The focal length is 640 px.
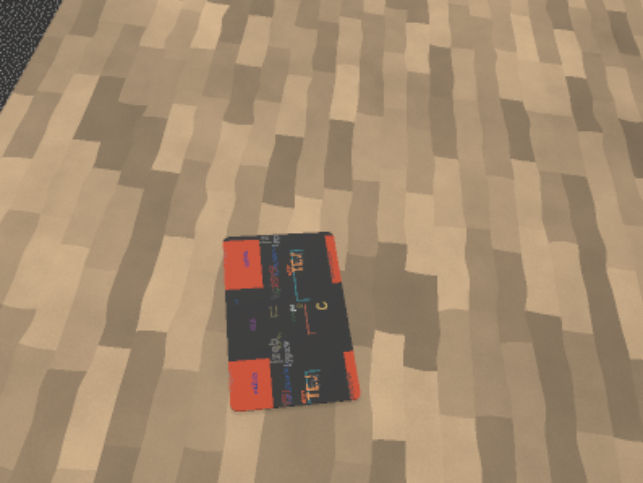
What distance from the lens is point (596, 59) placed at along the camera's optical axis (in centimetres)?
42.0

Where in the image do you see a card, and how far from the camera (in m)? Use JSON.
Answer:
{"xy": [287, 323], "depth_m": 0.287}

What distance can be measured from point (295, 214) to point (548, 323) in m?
0.132

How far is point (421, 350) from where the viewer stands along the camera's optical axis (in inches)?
11.27

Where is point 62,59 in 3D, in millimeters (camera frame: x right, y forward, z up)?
(-150, 371, 106)

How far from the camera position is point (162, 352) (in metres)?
0.275

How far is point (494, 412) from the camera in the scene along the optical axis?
0.273 meters

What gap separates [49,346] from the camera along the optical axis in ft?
0.892

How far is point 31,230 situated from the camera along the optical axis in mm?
303

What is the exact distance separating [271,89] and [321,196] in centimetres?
8.3

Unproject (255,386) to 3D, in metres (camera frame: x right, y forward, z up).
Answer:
(-0.027, 0.269, -0.060)

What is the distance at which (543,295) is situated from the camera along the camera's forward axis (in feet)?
1.013

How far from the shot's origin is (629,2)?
0.464 meters
